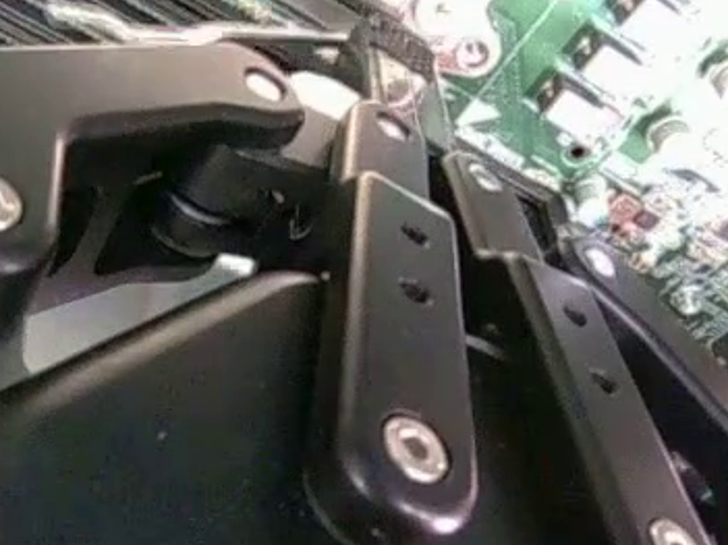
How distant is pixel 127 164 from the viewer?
9.2 cm

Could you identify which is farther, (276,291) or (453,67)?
(453,67)

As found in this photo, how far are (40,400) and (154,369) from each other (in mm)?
10

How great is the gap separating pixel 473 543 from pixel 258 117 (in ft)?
0.188

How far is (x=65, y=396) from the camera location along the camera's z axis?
0.060m

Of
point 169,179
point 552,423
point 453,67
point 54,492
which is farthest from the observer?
point 453,67

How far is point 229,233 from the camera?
4.32 inches

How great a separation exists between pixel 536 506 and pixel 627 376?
0.021 metres

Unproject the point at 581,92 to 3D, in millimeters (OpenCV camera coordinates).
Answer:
(41, -34, 166)

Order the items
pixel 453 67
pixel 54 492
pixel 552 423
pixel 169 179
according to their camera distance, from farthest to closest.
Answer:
pixel 453 67, pixel 169 179, pixel 552 423, pixel 54 492

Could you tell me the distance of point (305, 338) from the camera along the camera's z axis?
3.06 inches

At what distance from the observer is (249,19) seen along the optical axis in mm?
159

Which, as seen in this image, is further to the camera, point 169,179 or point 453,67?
point 453,67

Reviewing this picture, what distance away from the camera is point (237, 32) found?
0.154 meters

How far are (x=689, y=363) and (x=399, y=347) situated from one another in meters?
0.047

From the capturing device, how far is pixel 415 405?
6.9cm

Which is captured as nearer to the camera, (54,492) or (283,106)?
(54,492)

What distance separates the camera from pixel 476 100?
17.2cm

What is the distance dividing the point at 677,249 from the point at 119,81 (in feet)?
0.473

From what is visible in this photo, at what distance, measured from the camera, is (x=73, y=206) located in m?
0.091

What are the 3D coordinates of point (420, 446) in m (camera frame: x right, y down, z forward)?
(0.004, 0.014, 0.066)

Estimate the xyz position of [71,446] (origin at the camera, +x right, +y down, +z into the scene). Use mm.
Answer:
(-21, 12, 56)
